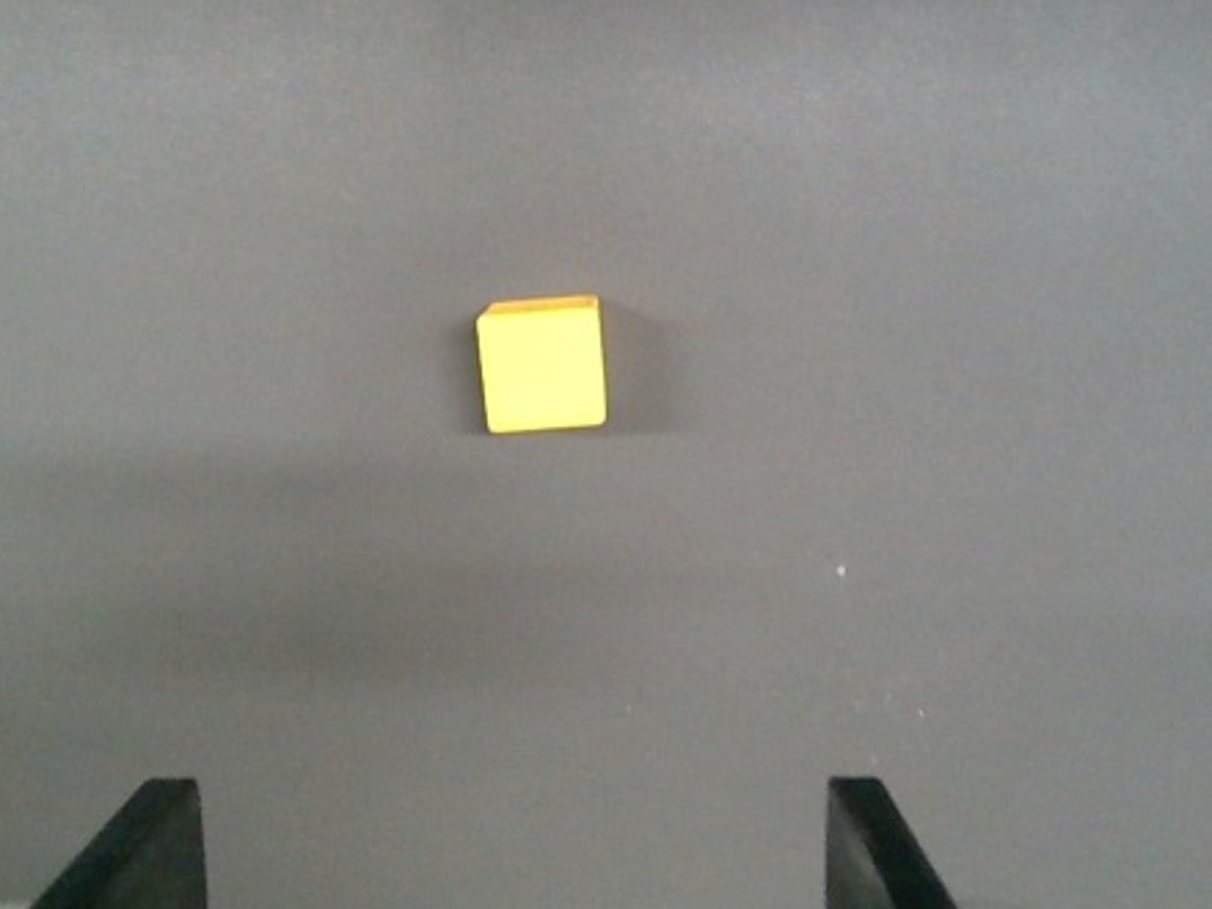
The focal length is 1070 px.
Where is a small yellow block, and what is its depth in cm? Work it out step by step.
Location: (541, 351)
Opposite edges: (537, 301), (547, 428)
Apparent size = √((547 − 537)² + (428 − 301)²) = 127 px
Actual size ≈ 5.3 cm
Depth = focal length × actual size ÷ apparent size = 1070 × 5.3 ÷ 127 = 44.7 cm
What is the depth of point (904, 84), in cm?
46.4
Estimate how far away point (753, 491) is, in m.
0.509
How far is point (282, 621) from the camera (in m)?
0.531
